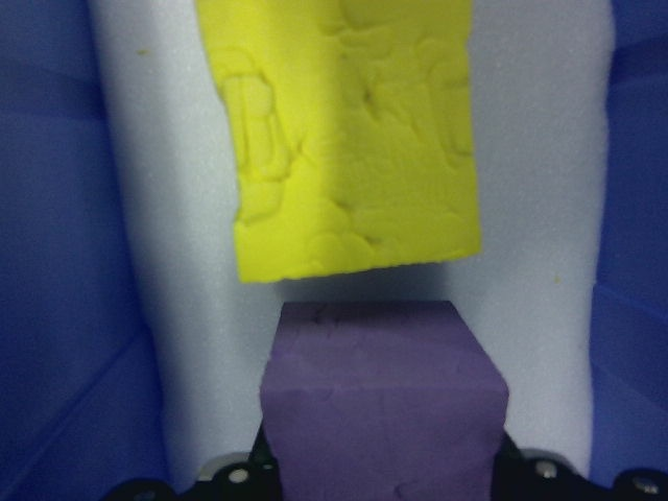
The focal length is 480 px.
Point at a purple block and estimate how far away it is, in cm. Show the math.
Position in the image: (383, 397)
Endpoints: (261, 401), (507, 401)
Apparent size = 507 - 261 = 246 px
Actual size: about 5.6 cm
Distance from the camera = focal length * actual size / apparent size = 480 * 5.6 / 246 = 10.9 cm
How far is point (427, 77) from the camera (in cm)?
11.2
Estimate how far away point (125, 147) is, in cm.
16.0
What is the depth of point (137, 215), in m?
0.165
